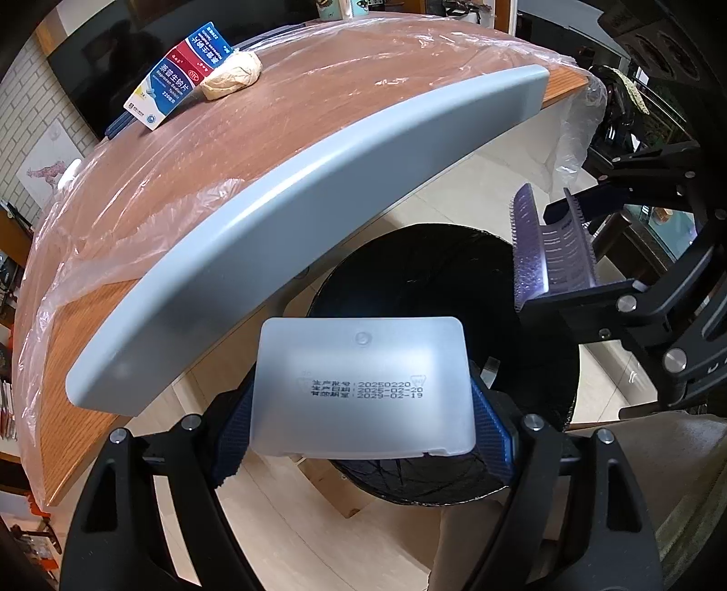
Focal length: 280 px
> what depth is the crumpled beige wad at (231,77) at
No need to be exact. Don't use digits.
fifteen centimetres
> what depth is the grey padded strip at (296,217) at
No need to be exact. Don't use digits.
eight centimetres
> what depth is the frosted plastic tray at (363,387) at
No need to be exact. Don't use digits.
nine centimetres
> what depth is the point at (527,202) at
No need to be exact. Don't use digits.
twelve centimetres
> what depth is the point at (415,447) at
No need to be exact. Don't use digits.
eight centimetres
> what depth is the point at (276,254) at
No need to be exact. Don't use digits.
eight centimetres
